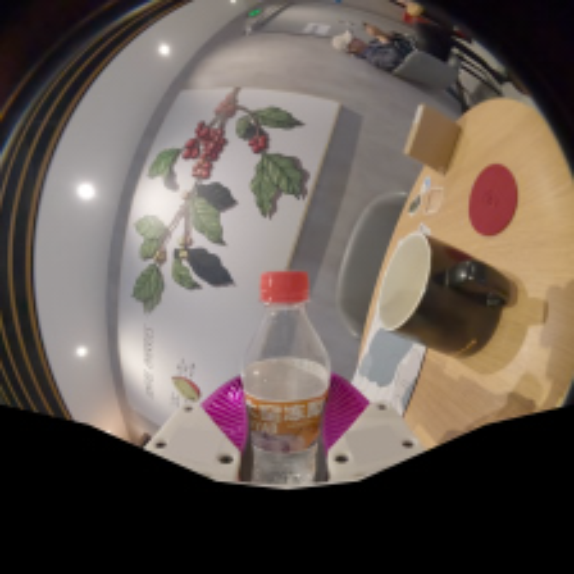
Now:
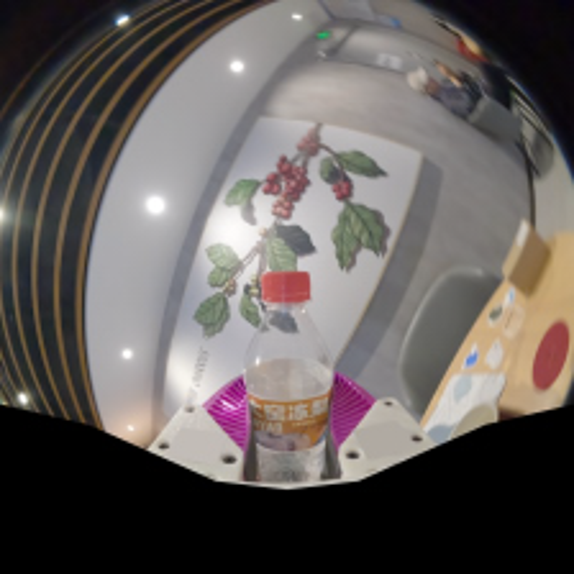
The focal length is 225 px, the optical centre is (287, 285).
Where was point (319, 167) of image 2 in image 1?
[235, 126]
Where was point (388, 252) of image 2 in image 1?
[308, 194]
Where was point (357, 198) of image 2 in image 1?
[273, 149]
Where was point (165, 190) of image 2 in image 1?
[94, 175]
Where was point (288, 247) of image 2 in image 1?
[210, 205]
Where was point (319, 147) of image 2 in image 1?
[235, 108]
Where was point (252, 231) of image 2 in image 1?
[175, 197]
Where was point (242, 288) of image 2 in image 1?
[171, 254]
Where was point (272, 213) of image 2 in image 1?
[193, 176]
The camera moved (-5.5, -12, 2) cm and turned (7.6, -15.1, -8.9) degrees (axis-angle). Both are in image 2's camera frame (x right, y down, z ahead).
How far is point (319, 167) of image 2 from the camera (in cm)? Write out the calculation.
Match in image 1: (235, 126)
Lens distortion: too large to triangulate
Depth ≈ 121.3 cm
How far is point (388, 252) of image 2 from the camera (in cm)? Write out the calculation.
Match in image 1: (308, 194)
Lens distortion: too large to triangulate
Depth ≈ 108.5 cm
